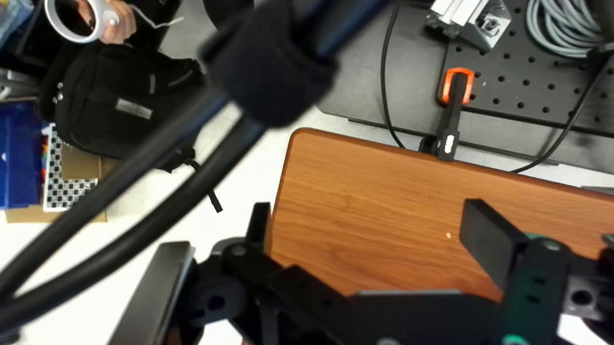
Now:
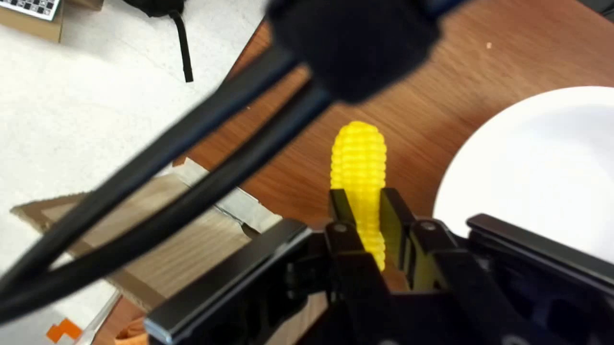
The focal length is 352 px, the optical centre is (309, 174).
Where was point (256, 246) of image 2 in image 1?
on the gripper
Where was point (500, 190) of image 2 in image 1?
out of view
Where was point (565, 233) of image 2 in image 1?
out of view
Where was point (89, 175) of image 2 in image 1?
hidden
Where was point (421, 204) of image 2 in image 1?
out of view
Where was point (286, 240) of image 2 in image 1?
on the gripper
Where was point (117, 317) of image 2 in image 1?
out of view
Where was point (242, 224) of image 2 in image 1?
out of view
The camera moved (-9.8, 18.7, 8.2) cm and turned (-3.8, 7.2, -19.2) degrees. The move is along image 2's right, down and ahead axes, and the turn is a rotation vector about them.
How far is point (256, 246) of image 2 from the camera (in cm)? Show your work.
Match in image 1: it moves with the camera, so can't triangulate
Estimated depth ≈ 11.7 cm
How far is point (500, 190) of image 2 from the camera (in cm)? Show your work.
Match in image 1: out of view, so can't triangulate
Estimated depth ≈ 31.2 cm
